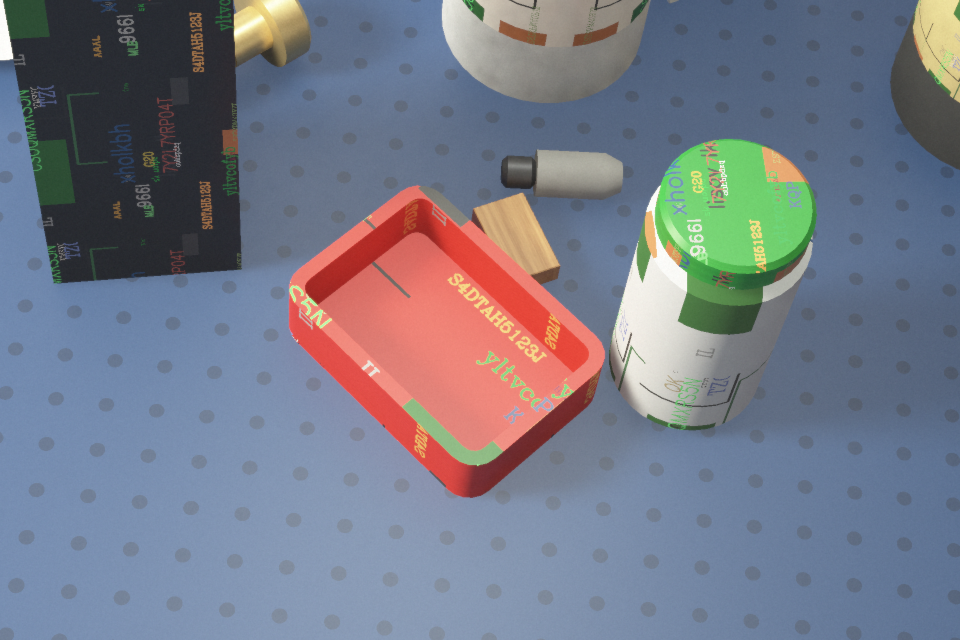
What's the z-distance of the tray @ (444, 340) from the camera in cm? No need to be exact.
86cm

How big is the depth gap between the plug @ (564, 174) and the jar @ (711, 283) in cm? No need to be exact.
13cm

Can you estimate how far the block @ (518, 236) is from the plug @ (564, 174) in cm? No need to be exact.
3cm

